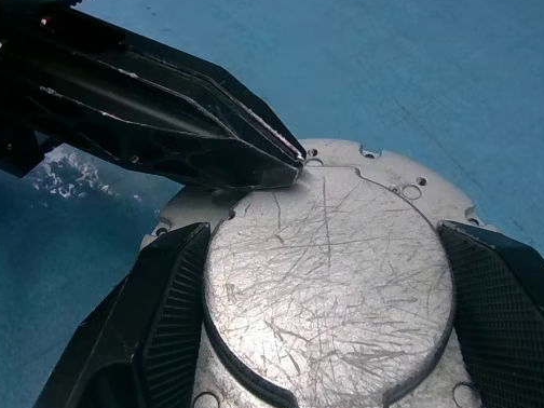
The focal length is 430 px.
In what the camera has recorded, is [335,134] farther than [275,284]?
Yes

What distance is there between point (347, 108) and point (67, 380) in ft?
0.527

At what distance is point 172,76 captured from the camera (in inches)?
3.82

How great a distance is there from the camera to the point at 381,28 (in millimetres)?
230

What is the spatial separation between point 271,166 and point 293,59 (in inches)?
4.93

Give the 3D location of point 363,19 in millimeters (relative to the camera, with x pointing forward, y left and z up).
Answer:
(234, -51, 104)

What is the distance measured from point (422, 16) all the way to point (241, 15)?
0.104m

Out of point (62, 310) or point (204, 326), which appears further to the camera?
point (62, 310)

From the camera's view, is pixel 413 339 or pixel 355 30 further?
pixel 355 30

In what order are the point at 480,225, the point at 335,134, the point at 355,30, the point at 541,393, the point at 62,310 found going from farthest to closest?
1. the point at 355,30
2. the point at 335,134
3. the point at 62,310
4. the point at 480,225
5. the point at 541,393

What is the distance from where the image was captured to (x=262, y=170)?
10.2 cm

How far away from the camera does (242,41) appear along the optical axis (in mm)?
216

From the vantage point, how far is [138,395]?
0.064 meters

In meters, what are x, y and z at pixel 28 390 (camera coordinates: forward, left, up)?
(0.122, 0.069, -0.053)

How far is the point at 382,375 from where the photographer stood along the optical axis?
0.080m

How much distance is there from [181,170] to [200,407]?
0.052 metres

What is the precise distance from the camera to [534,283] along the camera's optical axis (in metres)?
0.071

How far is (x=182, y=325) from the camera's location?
0.080 m

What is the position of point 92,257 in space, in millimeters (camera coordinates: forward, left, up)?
(147, 62, -18)

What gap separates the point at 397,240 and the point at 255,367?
43mm

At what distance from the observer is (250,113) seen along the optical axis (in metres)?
0.101

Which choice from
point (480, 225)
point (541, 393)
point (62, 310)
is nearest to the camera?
point (541, 393)
